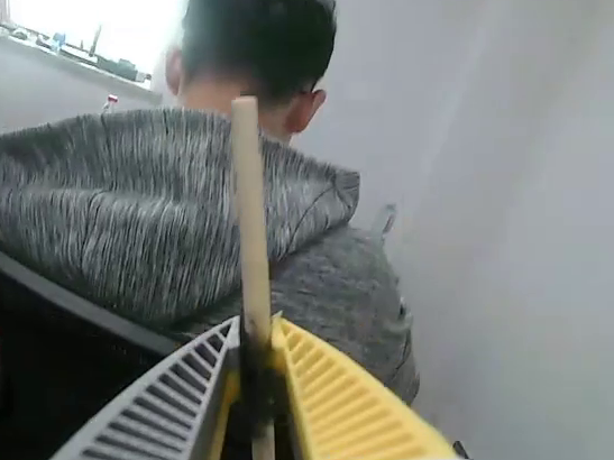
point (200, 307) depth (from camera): 17.9in
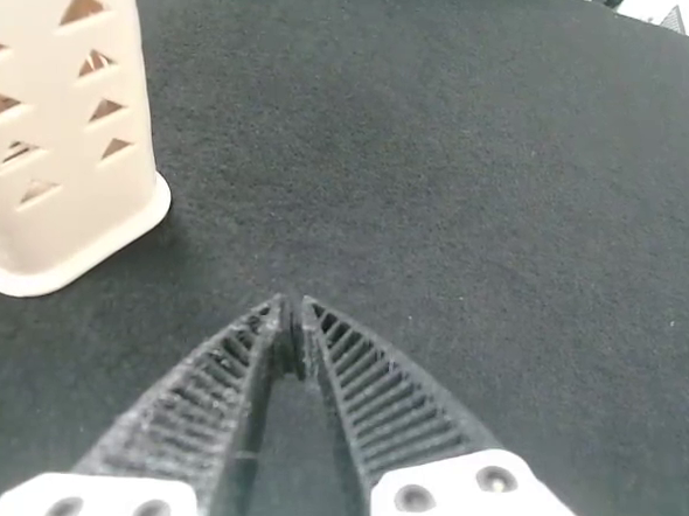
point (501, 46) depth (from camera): 12.9in
